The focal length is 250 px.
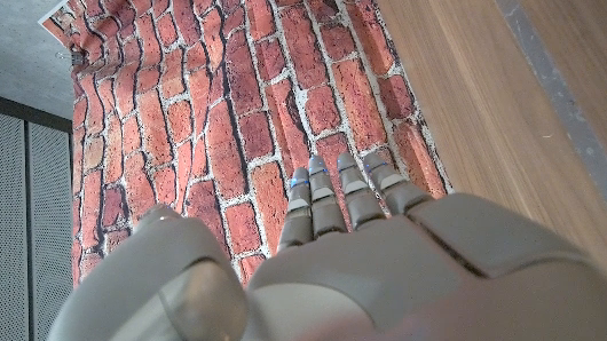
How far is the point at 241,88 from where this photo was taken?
518mm

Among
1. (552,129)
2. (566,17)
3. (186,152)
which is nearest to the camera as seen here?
(566,17)

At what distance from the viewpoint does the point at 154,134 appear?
59.2 centimetres

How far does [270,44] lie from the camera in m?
0.534

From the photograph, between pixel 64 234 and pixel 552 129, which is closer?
pixel 552 129

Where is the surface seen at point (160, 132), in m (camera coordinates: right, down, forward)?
(-0.345, -0.085, 0.594)

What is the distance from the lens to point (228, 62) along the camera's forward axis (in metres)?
0.539

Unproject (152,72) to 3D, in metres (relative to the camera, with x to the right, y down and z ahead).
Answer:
(-0.400, -0.238, 0.652)

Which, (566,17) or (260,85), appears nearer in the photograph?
(566,17)

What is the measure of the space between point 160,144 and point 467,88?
1.978 feet

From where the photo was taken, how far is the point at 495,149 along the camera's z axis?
0.993 feet

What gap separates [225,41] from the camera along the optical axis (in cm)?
57.5

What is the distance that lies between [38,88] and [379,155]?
1550 millimetres

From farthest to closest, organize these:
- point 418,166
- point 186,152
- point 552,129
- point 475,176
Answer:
point 186,152
point 418,166
point 475,176
point 552,129

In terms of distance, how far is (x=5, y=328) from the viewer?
2.940 ft

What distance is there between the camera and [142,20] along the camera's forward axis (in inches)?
28.92

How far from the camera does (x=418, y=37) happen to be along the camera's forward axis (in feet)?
1.324

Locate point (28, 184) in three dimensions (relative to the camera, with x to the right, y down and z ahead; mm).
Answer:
(-1273, 61, 1095)

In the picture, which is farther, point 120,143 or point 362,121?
point 120,143

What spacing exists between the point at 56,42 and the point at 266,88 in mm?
1040

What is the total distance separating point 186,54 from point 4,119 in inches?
44.90

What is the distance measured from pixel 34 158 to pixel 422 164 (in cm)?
166.0

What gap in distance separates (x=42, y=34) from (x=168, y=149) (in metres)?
0.851
